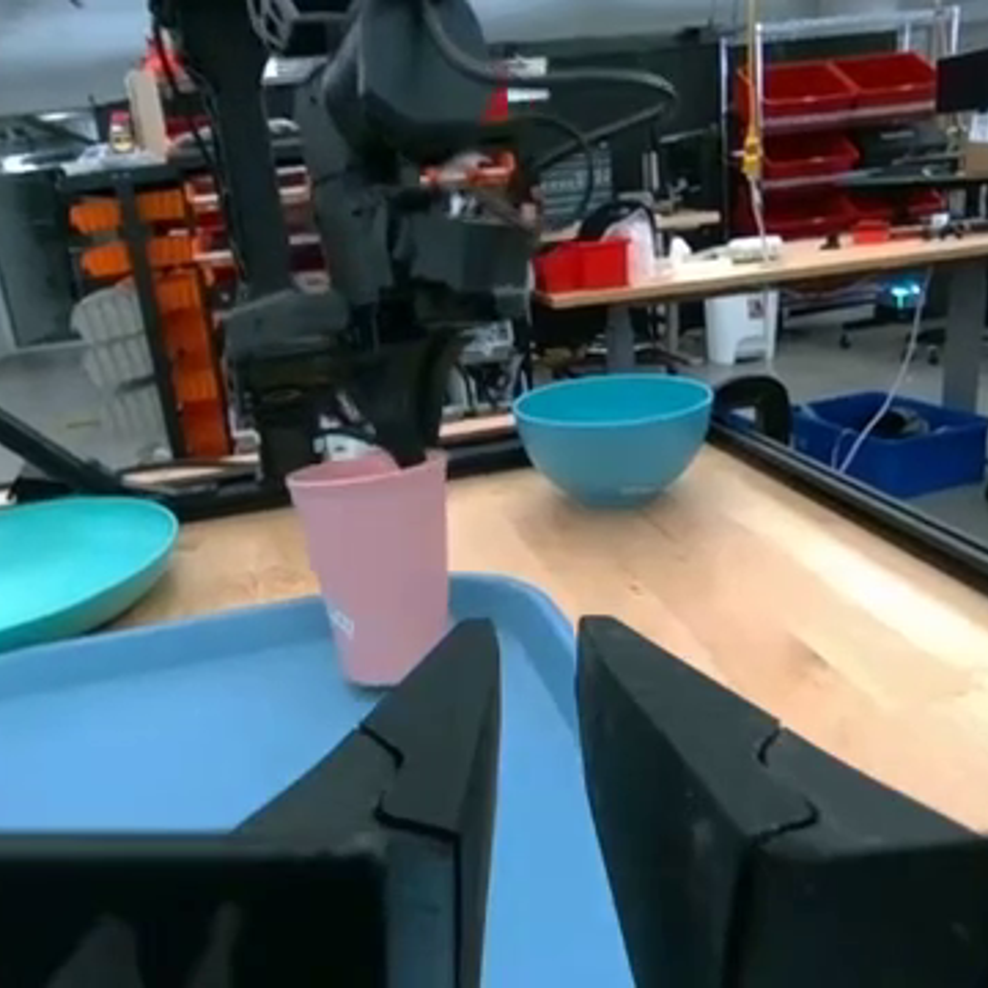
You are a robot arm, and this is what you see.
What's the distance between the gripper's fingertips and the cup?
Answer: The straight-line distance between the gripper tips and the cup is 32 centimeters.
